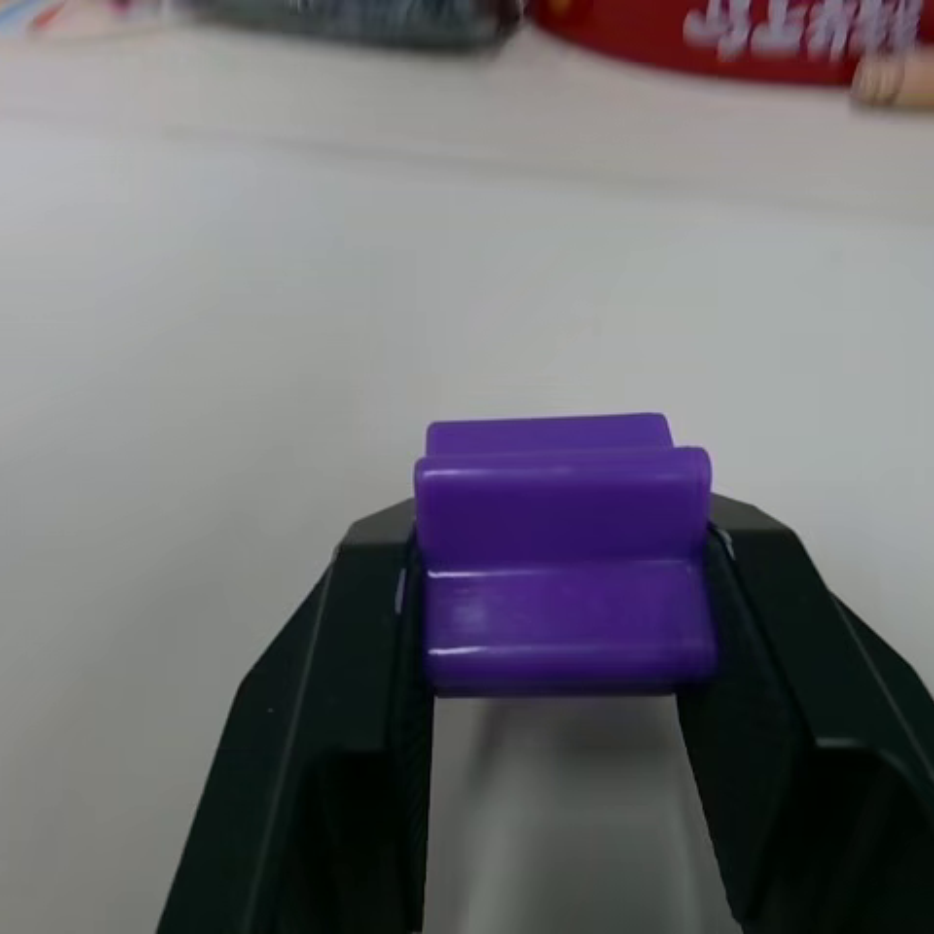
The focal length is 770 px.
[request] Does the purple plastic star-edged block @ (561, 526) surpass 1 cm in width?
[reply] Yes
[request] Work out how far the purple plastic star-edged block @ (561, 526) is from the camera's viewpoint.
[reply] 7.8 cm.
